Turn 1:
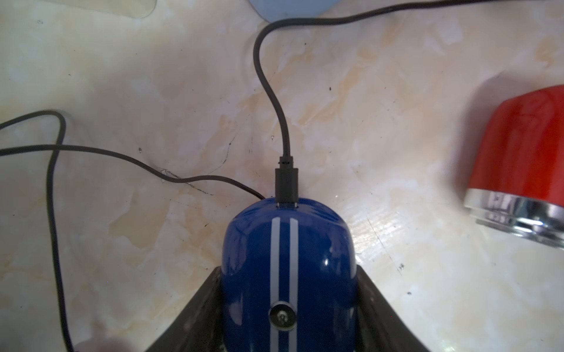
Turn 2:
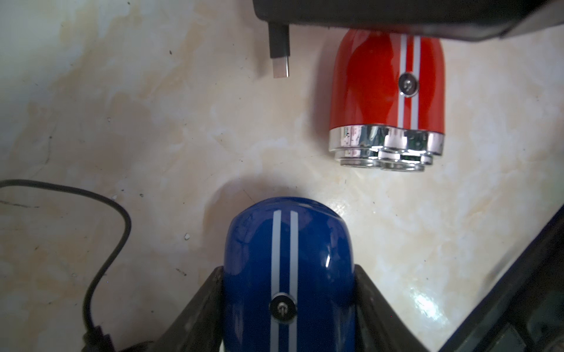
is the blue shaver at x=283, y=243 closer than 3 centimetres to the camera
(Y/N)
N
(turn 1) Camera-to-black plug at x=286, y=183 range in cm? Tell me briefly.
Depth: 8.3 centimetres.
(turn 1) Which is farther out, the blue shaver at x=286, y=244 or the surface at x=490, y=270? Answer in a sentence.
The surface at x=490, y=270 is further.
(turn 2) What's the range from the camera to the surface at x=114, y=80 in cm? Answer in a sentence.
The depth is 9.9 centimetres.
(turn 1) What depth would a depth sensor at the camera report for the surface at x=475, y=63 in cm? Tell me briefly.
11.6 centimetres or so.
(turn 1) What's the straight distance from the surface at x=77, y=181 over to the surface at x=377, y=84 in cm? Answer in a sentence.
They're about 19.6 centimetres apart.
